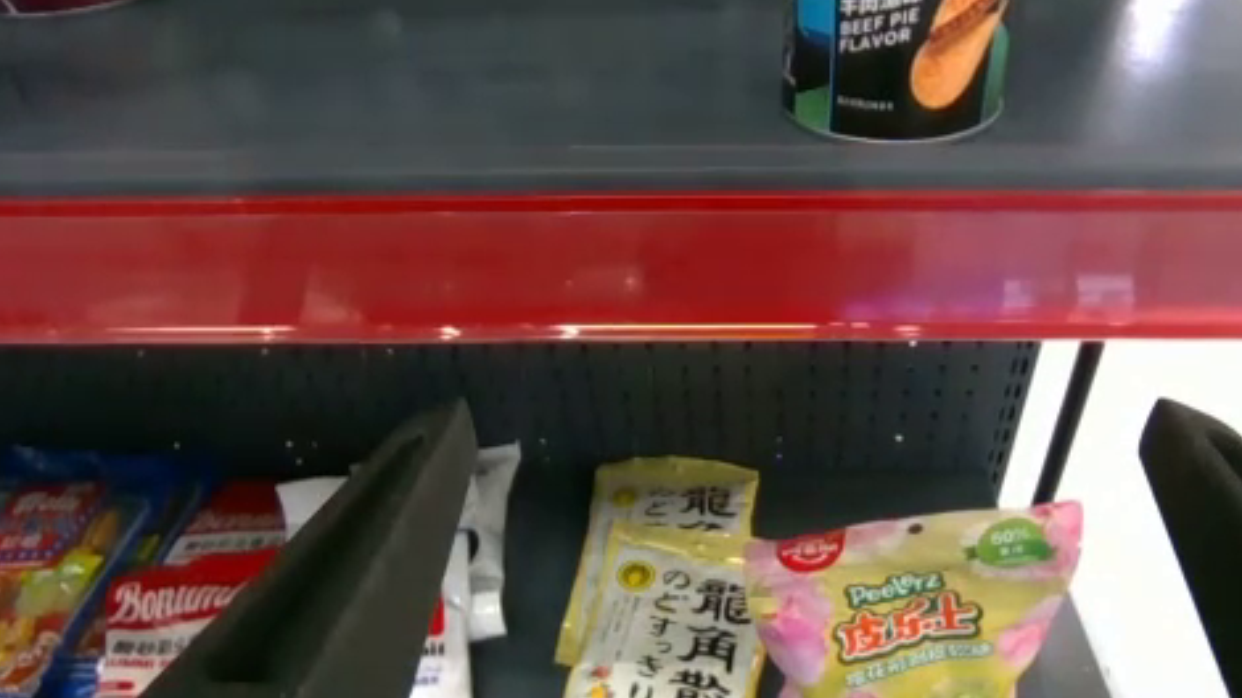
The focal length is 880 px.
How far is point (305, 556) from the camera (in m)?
0.090
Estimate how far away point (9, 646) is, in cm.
60.6
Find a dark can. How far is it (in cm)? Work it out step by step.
Location: (899, 59)
Edge pixels: (783, 63), (1005, 63)
Span in pixels = 1005 − 783 = 222 px
Real span ≈ 6.1 cm
Distance = focal length × real span / span in pixels = 880 × 6.1 / 222 = 24.2 cm
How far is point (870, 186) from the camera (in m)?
0.235
